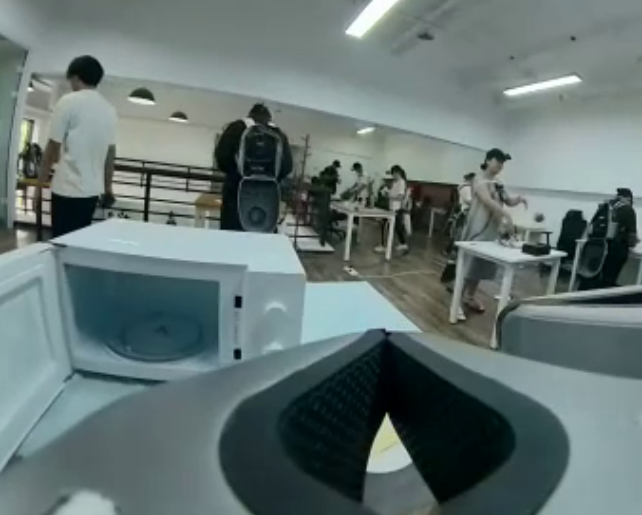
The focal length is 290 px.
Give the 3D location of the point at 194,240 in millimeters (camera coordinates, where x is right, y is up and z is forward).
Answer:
(-255, 28, 580)

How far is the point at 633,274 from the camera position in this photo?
7.968 ft

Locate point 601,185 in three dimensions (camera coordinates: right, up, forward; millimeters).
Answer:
(4501, 955, 3166)

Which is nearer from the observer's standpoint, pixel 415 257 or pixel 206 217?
pixel 206 217

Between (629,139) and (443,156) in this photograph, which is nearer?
(629,139)

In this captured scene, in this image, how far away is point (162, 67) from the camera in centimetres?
316.1

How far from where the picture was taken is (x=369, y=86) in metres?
3.859

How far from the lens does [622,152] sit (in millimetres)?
2730

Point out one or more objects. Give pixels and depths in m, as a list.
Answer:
- open microwave [162, 310]: 0.669 m

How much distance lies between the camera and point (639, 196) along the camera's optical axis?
259.8 cm

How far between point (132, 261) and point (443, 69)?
5.295 meters

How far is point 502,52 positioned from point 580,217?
3.052 metres

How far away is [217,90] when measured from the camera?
135.10 inches

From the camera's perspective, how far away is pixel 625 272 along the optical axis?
8.290 feet

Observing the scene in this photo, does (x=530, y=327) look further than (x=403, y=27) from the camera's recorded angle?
No

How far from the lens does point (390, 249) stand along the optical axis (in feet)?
14.421

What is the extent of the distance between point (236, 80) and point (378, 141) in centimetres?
280.8

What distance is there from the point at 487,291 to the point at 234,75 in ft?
14.245
